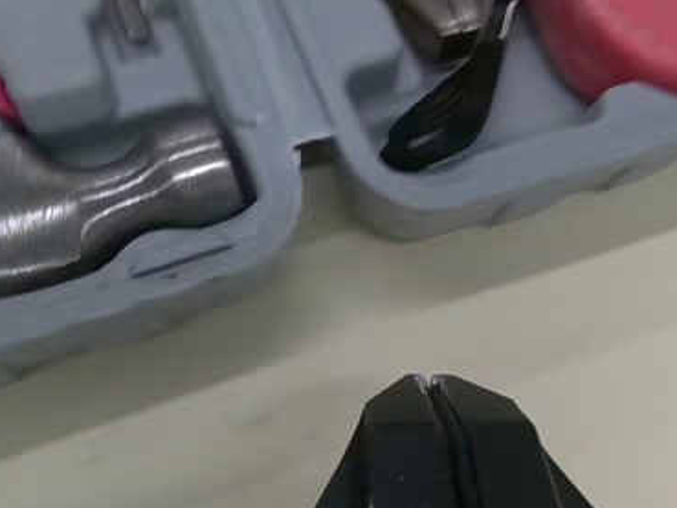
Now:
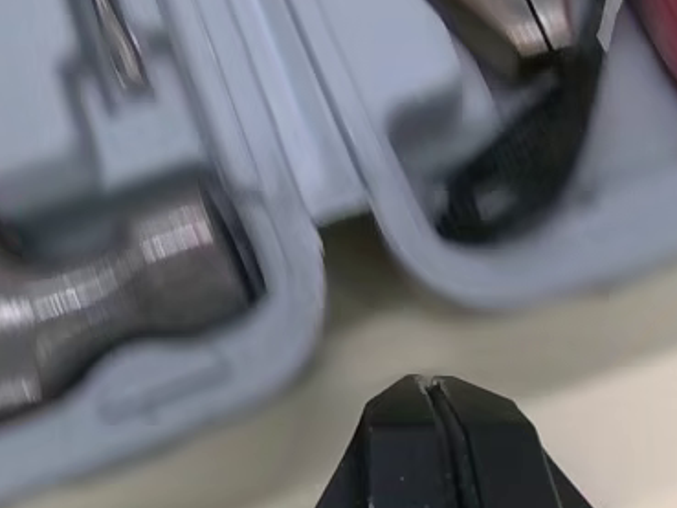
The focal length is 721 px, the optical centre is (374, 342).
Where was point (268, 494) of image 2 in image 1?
[250, 360]
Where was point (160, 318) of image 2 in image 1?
[176, 212]
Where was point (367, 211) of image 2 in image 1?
[333, 144]
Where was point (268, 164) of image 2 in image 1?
[261, 102]
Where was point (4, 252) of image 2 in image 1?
[45, 159]
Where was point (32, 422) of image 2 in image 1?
[74, 286]
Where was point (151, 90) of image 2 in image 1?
[153, 43]
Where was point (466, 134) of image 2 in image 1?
[403, 95]
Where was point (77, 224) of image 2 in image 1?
[100, 144]
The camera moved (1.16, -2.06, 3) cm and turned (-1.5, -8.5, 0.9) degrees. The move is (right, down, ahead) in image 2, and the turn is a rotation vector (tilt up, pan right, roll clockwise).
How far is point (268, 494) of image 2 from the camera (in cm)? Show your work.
Same point in image 1: (250, 360)
Lens distortion: small
Without the rotation = (250, 360) rotated by (1.5, 8.5, -0.9) degrees = (358, 342)
Parallax in y = 342 − 494 = -152 px
Pixels from centre = 342 − 342 = 0 px
Depth = (focal length × move down − pixels from centre × move ahead) ÷ parallax = (721 × (-2.06) − 0 × 3) ÷ (-152) = (-1485.26 − 0) ÷ (-152) = -1485.26 ÷ (-152) = 9.8 cm
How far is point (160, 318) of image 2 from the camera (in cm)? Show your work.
Same point in image 1: (176, 212)
Lens distortion: small
Without the rotation = (176, 212) rotated by (1.5, 8.5, -0.9) degrees = (285, 199)
Parallax in x = 285 − 160 = 125 px
Pixels from centre = 285 − 374 = -89 px
Depth = (focal length × move right − pixels from centre × move ahead) ÷ parallax = (721 × 1.16 − (-89) × 3) ÷ 125 = (836.36 − (-267)) ÷ 125 = 1103.36 ÷ 125 = 8.8 cm
